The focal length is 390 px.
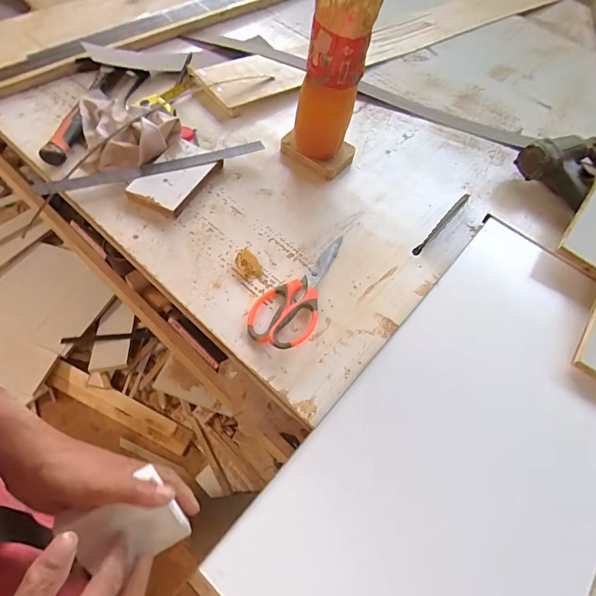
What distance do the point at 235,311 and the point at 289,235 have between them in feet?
0.474

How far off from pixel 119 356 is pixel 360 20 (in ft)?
3.424

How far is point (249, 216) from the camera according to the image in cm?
57.0

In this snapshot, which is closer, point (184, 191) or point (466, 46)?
point (184, 191)

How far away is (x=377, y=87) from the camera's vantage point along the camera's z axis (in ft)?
2.469

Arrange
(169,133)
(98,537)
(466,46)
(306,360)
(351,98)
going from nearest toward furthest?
(98,537) → (306,360) → (351,98) → (169,133) → (466,46)

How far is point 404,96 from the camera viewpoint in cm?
77.6

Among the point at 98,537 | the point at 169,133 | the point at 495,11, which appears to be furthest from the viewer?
the point at 495,11

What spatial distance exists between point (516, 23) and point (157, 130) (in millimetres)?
1033

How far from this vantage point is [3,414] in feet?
0.955

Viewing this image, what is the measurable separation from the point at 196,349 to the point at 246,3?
0.766 metres

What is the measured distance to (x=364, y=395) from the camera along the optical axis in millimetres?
450

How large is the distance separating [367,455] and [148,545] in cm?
23.5

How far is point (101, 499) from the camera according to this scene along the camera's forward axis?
295 mm

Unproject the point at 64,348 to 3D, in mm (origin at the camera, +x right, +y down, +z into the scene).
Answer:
(-693, 150, 1151)

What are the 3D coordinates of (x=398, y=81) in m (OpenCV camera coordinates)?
(0.203, -0.436, 0.782)

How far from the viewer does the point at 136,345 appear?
117.8cm

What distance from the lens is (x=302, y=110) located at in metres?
0.573

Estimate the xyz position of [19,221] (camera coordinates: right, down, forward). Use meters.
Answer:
(-0.916, -0.252, 1.278)

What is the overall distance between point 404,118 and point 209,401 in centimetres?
87.8

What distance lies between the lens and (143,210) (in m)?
0.555

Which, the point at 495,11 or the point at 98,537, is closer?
the point at 98,537

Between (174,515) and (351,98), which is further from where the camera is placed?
(351,98)
